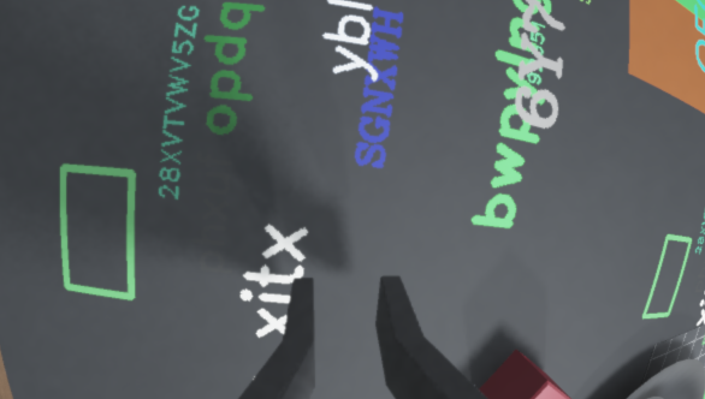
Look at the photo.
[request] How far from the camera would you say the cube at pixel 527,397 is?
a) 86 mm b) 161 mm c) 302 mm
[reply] b
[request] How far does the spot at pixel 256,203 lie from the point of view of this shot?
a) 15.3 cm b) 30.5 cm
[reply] a
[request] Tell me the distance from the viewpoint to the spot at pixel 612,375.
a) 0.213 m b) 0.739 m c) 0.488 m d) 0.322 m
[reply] a
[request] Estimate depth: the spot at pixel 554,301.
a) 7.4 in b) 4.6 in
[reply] a
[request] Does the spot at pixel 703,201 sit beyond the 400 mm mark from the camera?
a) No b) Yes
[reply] a
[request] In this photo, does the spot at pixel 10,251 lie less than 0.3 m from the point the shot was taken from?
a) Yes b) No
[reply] a
